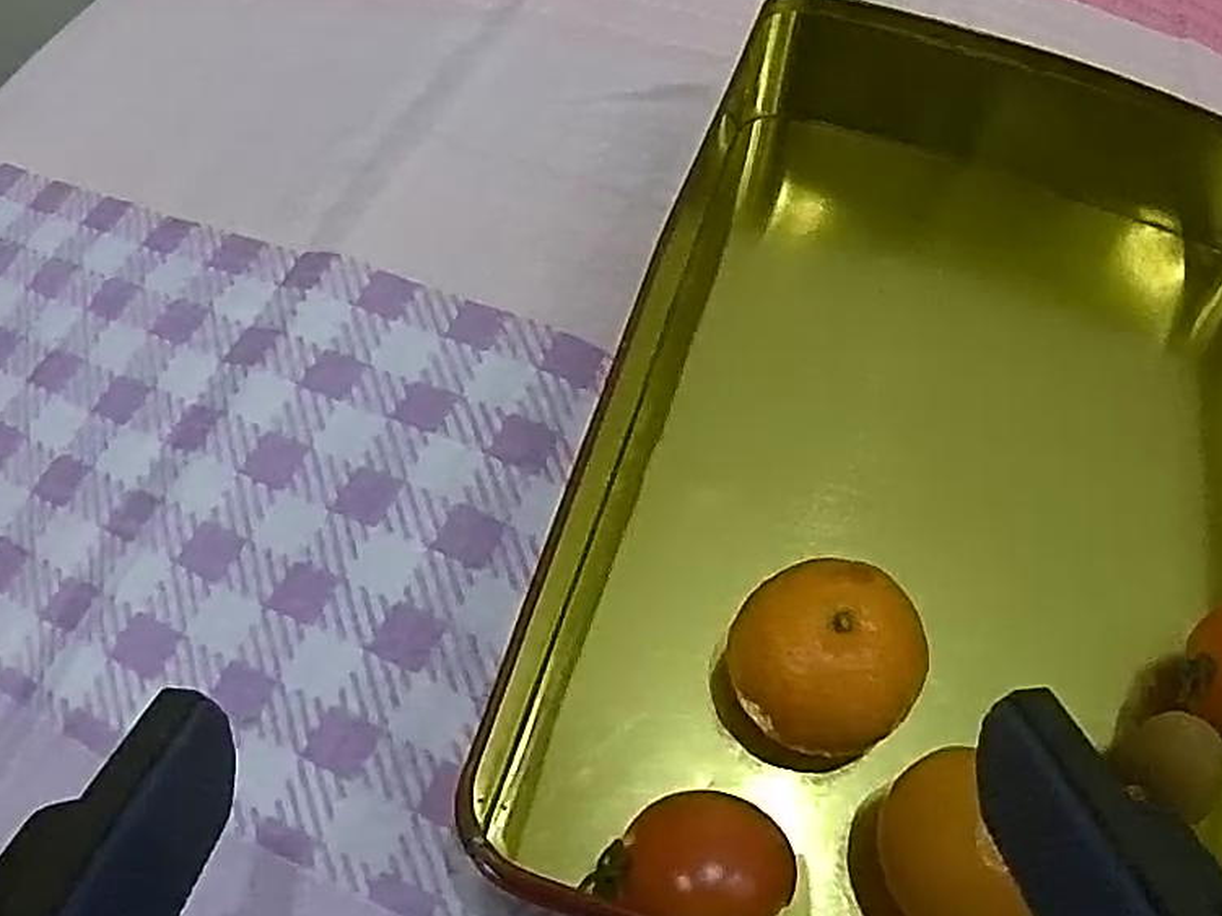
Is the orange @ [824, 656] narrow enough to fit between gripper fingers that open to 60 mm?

yes

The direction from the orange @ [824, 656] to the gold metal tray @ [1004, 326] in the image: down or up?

up

